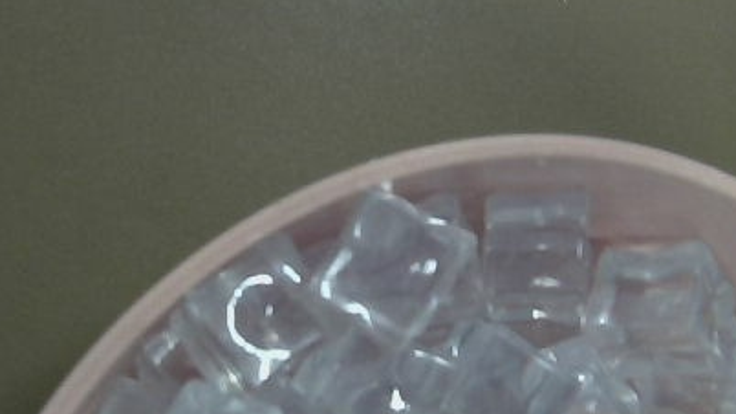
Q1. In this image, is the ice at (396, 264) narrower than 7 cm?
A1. Yep

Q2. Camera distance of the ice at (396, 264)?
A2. 19.5 cm

